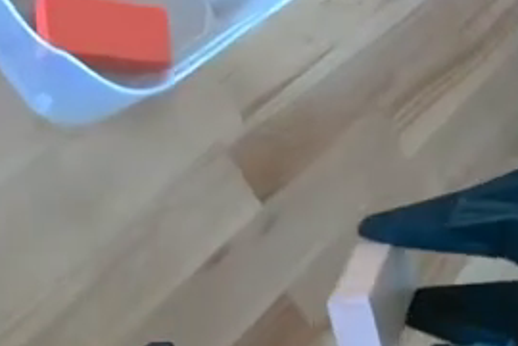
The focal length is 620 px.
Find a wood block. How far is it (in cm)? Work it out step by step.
Location: (112, 31)
Edge pixels: (37, 22), (169, 44)
Apparent size = sqrt((169 - 37)**2 + (44 - 22)**2) = 134 px
Physical size ~ 6.2 cm
Depth = focal length * physical size / apparent size = 620 * 6.2 / 134 = 28.7 cm
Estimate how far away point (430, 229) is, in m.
0.23
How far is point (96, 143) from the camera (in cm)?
30.0
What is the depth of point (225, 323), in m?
0.33
